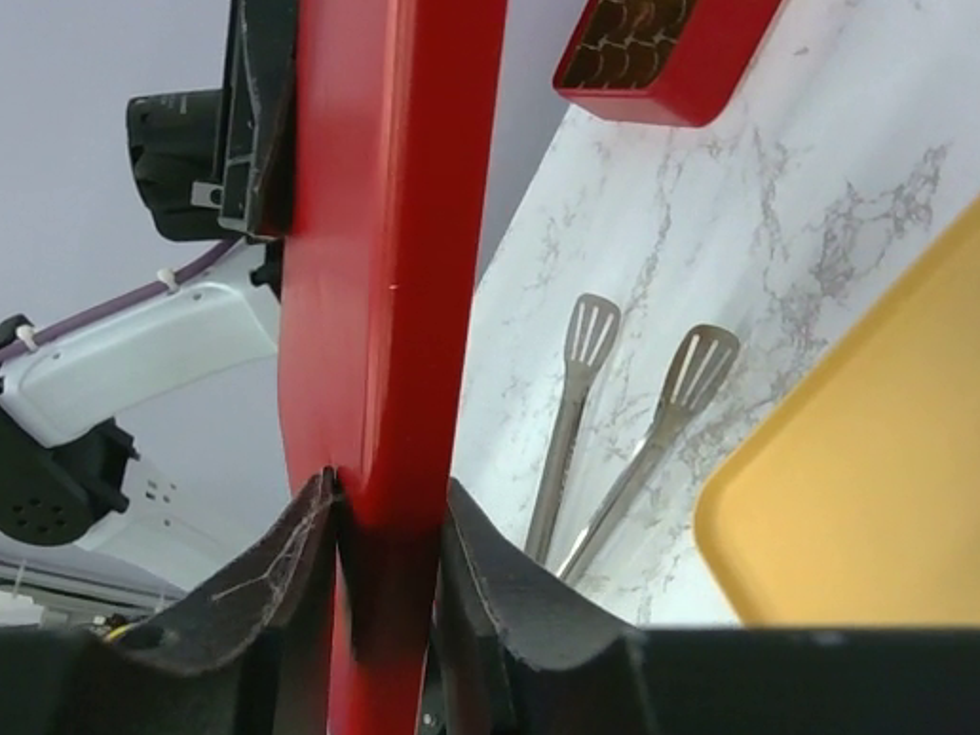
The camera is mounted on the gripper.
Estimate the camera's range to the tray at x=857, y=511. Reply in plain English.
Around 363 millimetres.
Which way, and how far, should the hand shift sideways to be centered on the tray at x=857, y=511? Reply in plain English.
Around 231 millimetres to the right.
